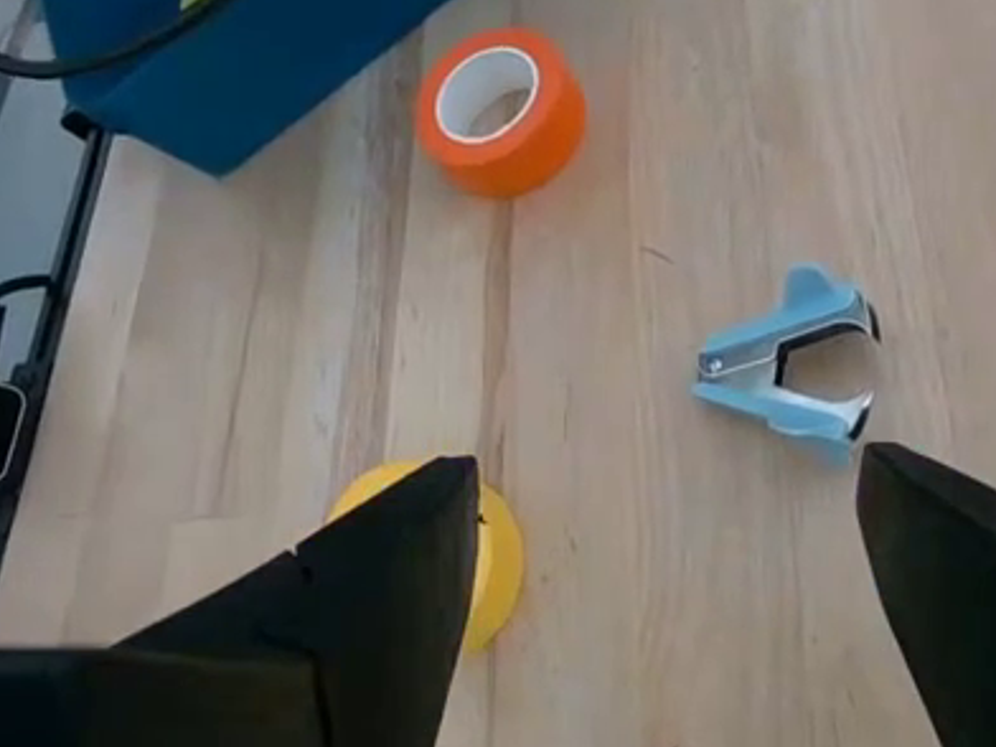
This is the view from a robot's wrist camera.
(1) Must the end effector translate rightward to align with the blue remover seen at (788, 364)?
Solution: Yes
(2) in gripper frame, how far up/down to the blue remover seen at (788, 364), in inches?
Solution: down by 1.6
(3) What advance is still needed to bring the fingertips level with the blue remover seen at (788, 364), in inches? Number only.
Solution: 5.4
